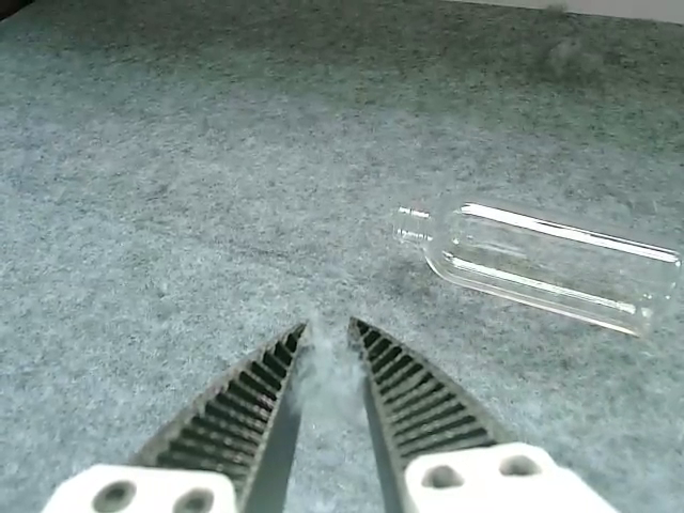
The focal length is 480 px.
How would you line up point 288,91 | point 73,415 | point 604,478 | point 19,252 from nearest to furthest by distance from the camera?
point 604,478
point 73,415
point 19,252
point 288,91

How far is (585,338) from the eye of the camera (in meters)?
0.207

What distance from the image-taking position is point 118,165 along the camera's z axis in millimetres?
297

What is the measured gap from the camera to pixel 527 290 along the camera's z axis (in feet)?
0.734

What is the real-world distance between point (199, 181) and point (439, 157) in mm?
142

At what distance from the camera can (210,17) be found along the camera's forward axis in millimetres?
408

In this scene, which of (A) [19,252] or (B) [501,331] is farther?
(A) [19,252]

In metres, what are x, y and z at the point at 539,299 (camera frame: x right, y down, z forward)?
(0.090, 0.020, 0.220)

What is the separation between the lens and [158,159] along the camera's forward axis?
11.73 inches

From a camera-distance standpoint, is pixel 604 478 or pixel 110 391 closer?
pixel 604 478

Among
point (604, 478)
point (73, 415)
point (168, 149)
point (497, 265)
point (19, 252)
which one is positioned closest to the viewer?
point (604, 478)

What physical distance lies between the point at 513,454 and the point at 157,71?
36.8cm

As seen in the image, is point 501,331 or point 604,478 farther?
point 501,331

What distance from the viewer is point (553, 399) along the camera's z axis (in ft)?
0.630

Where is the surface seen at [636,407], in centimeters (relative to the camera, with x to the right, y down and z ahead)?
(11.5, 5.9, 18.8)

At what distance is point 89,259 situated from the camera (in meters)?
0.252

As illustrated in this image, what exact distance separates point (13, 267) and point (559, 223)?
28.3 cm

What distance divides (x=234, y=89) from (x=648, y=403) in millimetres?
302

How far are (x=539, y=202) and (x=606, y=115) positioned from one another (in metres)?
0.091

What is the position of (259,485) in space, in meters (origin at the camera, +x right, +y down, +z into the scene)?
(-0.014, 0.039, 0.083)

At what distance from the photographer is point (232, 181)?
11.09 inches

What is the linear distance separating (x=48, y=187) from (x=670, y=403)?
33.3 centimetres

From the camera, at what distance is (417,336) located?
8.37 inches
